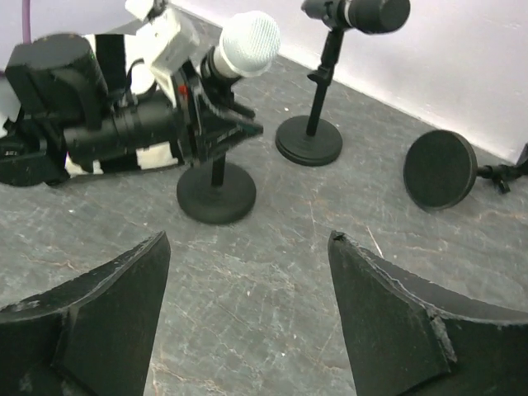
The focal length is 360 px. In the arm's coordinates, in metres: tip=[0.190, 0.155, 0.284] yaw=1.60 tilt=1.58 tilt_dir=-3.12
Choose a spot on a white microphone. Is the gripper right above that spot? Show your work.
White microphone: pixel (242, 55)
Where the gripper would land: (234, 387)
Offset right in the picture ≈ -0.004 m
Offset up in the picture ≈ 0.202 m
Picture right, in the arm's axes = (cos(yaw), sin(yaw)) = (cos(1.60), sin(1.60)) = (-0.029, 1.000)
Picture up, in the arm's axes = (-sin(yaw), cos(yaw)) = (-1.000, -0.029)
Move = offset right × picture right + offset up × picture up = -0.004 × (-0.029, 1.000) + 0.202 × (-1.000, -0.029) = (-0.202, -0.010) m
New position = tip + move = (0.190, 0.155) + (-0.202, -0.010) = (-0.012, 0.145) m
Length of the move = √((-0.202)² + (-0.010)²) = 0.202 m
Lined up (within 0.02 m)? 0.202 ≥ 0.02, so no
